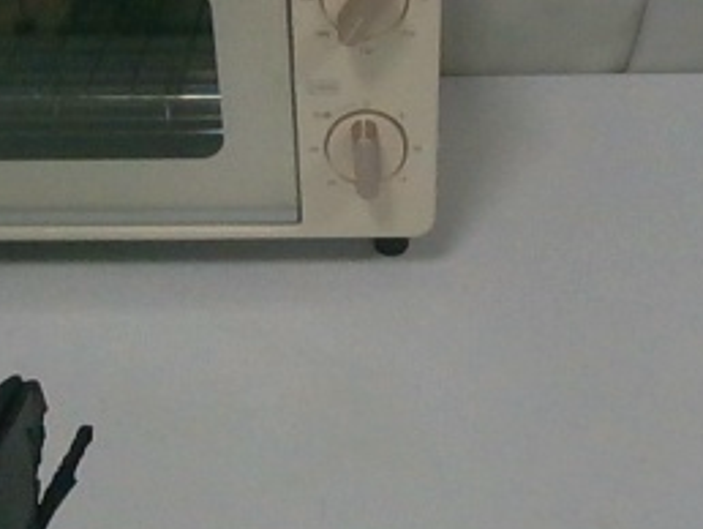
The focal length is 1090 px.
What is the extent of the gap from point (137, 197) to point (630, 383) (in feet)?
0.77

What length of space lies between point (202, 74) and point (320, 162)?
0.07 metres

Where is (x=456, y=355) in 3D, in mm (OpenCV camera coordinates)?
(47, 40, 494)

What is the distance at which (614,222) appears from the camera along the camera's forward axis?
591 millimetres

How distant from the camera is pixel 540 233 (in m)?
0.58

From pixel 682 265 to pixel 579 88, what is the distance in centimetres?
20.2

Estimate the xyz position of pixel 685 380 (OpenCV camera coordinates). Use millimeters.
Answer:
(145, 50, 479)

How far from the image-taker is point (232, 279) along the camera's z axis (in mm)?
538

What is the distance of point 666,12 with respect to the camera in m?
0.63

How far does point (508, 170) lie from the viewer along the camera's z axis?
63.4cm

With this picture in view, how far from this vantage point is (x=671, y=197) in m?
0.62

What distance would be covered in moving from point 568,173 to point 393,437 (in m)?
0.24

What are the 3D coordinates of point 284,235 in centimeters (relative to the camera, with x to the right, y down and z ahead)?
(-3.1, -1.4, 50.7)

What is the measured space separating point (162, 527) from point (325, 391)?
9.6cm

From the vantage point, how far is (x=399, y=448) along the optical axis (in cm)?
44.9

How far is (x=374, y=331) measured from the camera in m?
0.51

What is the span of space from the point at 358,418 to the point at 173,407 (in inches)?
3.09

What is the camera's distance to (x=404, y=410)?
46.7cm
